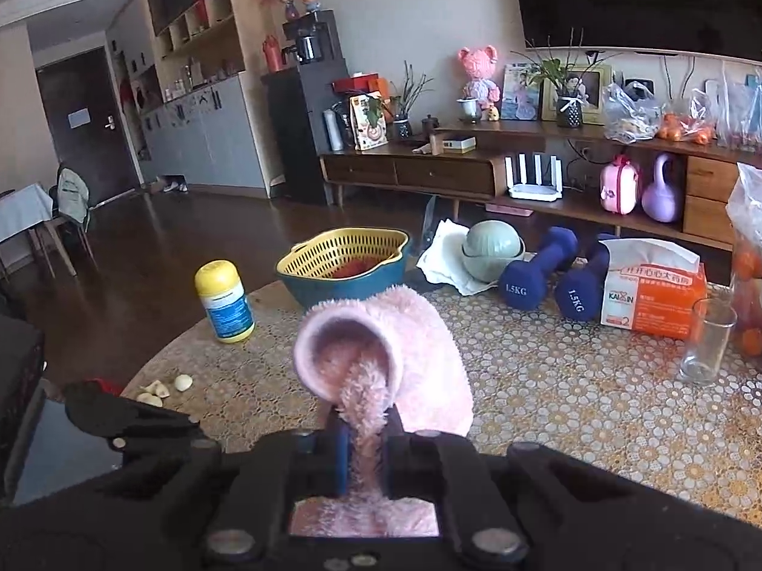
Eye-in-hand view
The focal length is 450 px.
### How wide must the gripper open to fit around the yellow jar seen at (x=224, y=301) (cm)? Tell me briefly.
Looks like 6.3cm.

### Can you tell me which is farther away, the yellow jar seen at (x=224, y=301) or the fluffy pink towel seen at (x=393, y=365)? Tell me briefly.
Farther: the yellow jar

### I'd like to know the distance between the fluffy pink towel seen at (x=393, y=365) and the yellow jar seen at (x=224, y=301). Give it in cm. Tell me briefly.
~50.0cm

